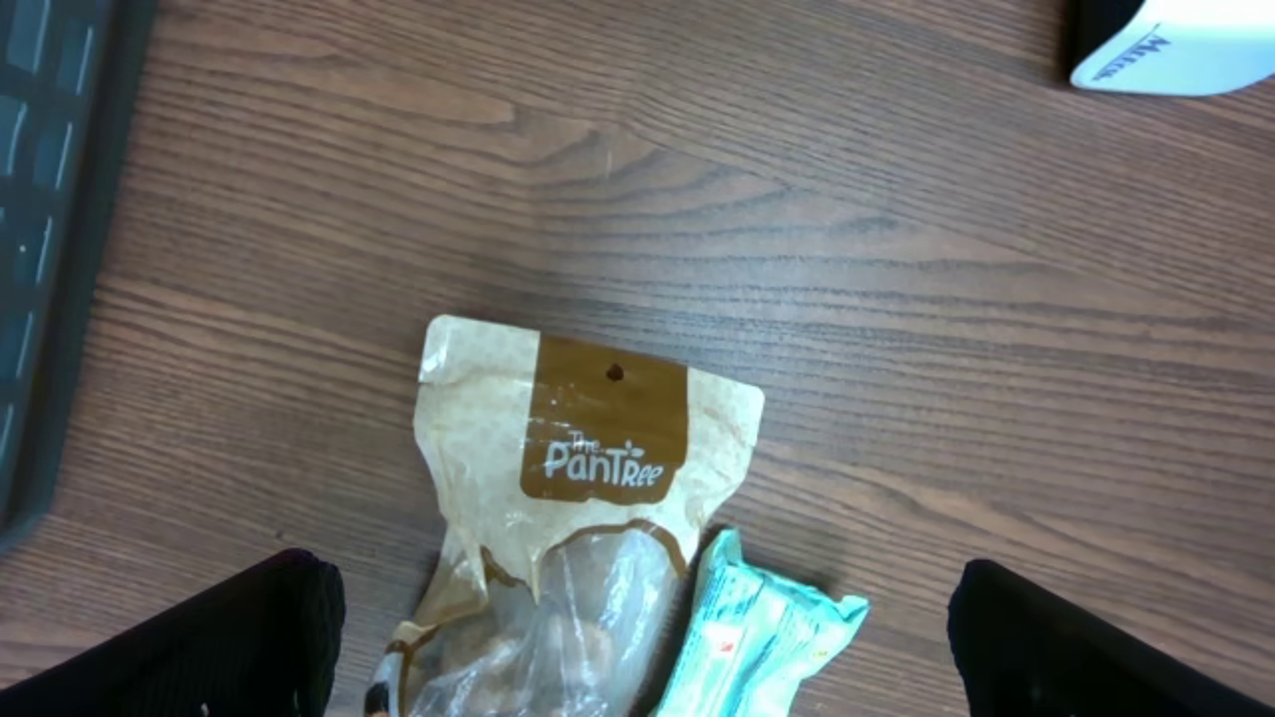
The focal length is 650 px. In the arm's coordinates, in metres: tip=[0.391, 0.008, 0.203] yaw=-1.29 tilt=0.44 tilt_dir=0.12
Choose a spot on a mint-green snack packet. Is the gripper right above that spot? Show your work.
Mint-green snack packet: at (771, 628)
Where the gripper would land: (606, 438)
Error right in the picture ≈ 0.071 m
Error up in the picture ≈ -0.083 m
Picture right, in the arm's axes = (cos(yaw), sin(yaw)) = (cos(-1.29), sin(-1.29)) = (0.277, -0.961)
Picture up, in the arm's axes = (-sin(yaw), cos(yaw)) = (0.961, 0.277)
Move = error right * picture right + error up * picture up = 0.071 * (0.277, -0.961) + (-0.083) * (0.961, 0.277) = (-0.060, -0.091) m
Goal = tip + move = (0.391, 0.008) + (-0.060, -0.091) = (0.331, -0.083) m
Distance to move = sqrt((-0.060)^2 + (-0.091)^2) = 0.109 m
Lined up (within 0.02 m)? 0.109 >= 0.02, so no
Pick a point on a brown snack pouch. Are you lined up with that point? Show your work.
Brown snack pouch: at (586, 439)
Where the gripper would land: (606, 438)
Error right in the picture ≈ -0.008 m
Error up in the picture ≈ 0.000 m
Picture right, in the arm's axes = (cos(yaw), sin(yaw)) = (cos(-1.29), sin(-1.29)) = (0.277, -0.961)
Picture up, in the arm's axes = (-sin(yaw), cos(yaw)) = (0.961, 0.277)
Move = error right * picture right + error up * picture up = -0.008 * (0.277, -0.961) + 0.000 * (0.961, 0.277) = (-0.002, 0.008) m
Goal = tip + move = (0.391, 0.008) + (-0.002, 0.008) = (0.389, 0.016) m
Distance to move = sqrt((-0.002)^2 + 0.008^2) = 0.008 m
Lined up (within 0.02 m)? 0.008 < 0.02, so yes
